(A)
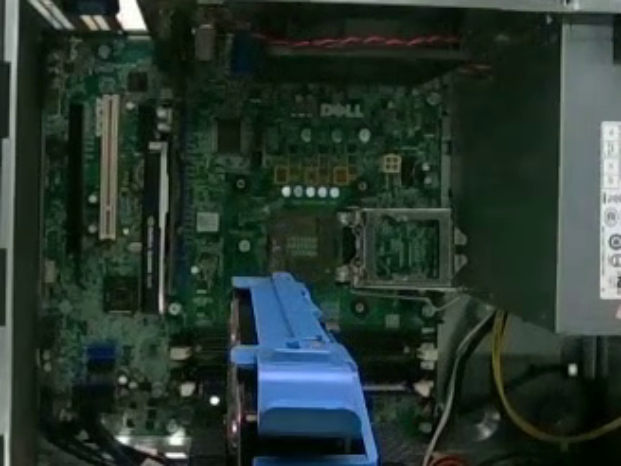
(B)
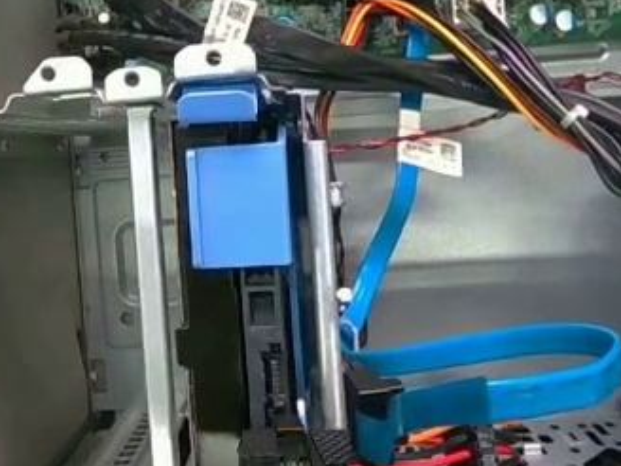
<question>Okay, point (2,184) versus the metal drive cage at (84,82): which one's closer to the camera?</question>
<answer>The metal drive cage at (84,82) is the nearer one.</answer>
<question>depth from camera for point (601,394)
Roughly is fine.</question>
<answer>Point (601,394) sits about 175 mm away.</answer>
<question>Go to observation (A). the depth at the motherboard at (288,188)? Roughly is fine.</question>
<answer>Somewhere near 455 mm.</answer>
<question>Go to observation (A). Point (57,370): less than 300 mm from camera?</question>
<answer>no</answer>
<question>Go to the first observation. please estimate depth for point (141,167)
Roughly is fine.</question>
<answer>That's 444 mm.</answer>
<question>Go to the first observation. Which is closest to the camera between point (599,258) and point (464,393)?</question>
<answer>Pretty sure it's point (599,258).</answer>
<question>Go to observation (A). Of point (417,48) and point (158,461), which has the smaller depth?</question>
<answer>point (417,48)</answer>
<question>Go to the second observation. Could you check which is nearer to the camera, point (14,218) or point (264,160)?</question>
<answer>Point (264,160), by the look of it.</answer>
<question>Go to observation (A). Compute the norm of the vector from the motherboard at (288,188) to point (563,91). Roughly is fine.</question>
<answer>I get 176 mm.</answer>
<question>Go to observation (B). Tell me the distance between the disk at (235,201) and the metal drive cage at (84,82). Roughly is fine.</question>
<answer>Roughly 41 mm.</answer>
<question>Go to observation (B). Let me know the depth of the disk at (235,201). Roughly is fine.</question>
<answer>It's 160 mm away.</answer>
